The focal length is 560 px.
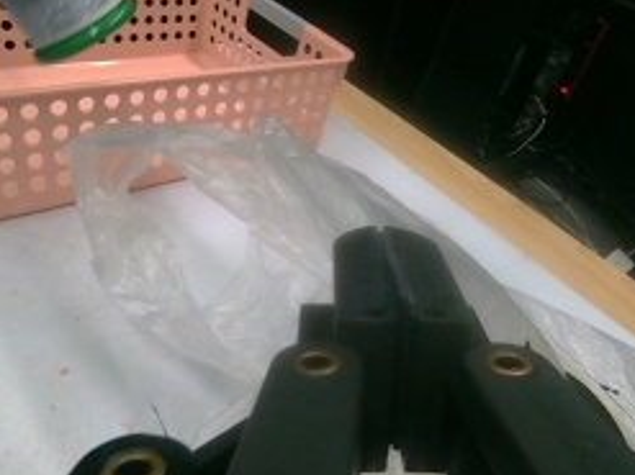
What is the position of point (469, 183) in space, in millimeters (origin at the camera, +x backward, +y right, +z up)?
(-520, 142, 50)

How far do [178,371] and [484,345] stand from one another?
0.742 ft

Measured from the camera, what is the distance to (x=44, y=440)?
23.5cm

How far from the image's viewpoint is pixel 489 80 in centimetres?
153.3

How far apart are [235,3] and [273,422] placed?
521 millimetres

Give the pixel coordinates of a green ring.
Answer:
[91,34]

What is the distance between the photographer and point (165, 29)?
21.17 inches

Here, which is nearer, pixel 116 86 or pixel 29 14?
pixel 29 14

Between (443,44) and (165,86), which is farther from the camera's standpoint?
(443,44)

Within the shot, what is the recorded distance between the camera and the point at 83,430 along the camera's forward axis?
0.241 metres

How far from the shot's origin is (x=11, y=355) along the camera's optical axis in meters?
0.264

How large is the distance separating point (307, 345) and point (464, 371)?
0.82 inches

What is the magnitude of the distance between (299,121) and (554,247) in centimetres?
23.6

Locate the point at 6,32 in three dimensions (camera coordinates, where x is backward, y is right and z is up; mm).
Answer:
(-457, -247, 164)

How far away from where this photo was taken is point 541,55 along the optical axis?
172.0 centimetres

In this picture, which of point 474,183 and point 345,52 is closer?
point 345,52

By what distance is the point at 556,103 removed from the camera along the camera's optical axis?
1886 millimetres

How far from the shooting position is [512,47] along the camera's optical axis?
58.64 inches
